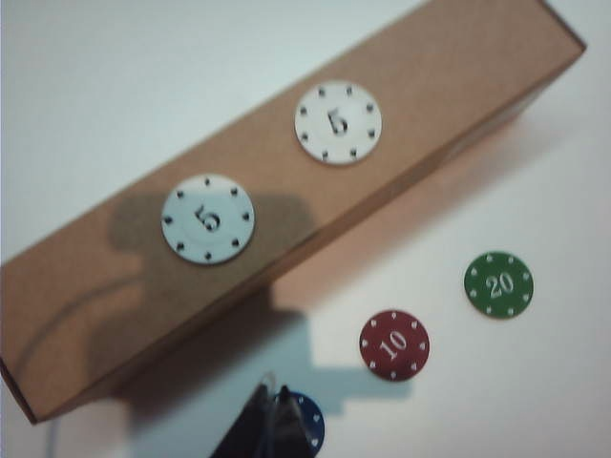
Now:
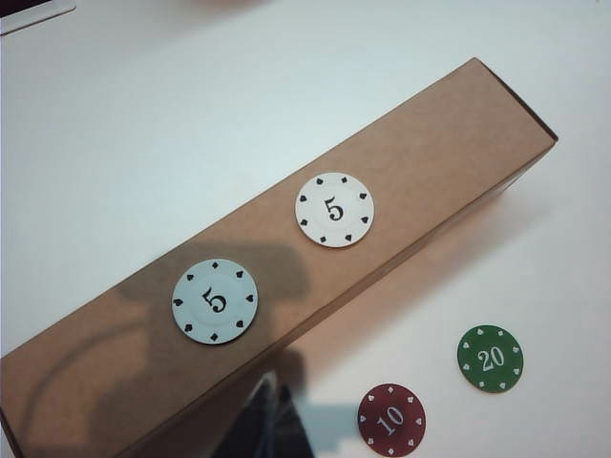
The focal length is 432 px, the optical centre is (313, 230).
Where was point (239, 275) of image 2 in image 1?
[233, 192]
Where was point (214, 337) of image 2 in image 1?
[208, 256]
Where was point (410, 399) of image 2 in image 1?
[413, 324]
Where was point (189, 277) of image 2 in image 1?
[179, 194]
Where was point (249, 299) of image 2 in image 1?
[245, 217]
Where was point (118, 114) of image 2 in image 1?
[102, 24]
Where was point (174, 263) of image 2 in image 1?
[163, 180]
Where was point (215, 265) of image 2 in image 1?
[207, 182]
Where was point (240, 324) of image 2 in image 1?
[235, 244]
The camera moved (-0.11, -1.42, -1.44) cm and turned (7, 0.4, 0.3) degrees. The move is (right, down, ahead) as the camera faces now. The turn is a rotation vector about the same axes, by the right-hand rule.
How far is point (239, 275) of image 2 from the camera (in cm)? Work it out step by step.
Match in image 1: (233, 192)
Lens distortion: small
Without the rotation = (233, 192) rotated by (-7, -0.4, -0.3) degrees = (230, 245)
Disparity in y = 245 − 275 = -30 px
Pixels from centre = 245 − 230 = 15 px
Depth = (focal length × move down − pixels from centre × move ahead) ÷ disparity = (432 × (-1.42) − 15 × (-1.44)) ÷ (-30) = (-613.44 − (-21.6)) ÷ (-30) = -591.84 ÷ (-30) = 19.7 cm
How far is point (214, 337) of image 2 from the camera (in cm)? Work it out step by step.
Match in image 1: (208, 256)
Lens distortion: small
Without the rotation = (208, 256) rotated by (-7, -0.4, -0.3) degrees = (203, 310)
Disparity in y = 310 − 337 = -27 px
Pixels from centre = 310 − 230 = 80 px
Depth = (focal length × move down − pixels from centre × move ahead) ÷ disparity = (432 × (-1.42) − 80 × (-1.44)) ÷ (-27) = (-613.44 − (-115.2)) ÷ (-27) = -498.24 ÷ (-27) = 18.5 cm
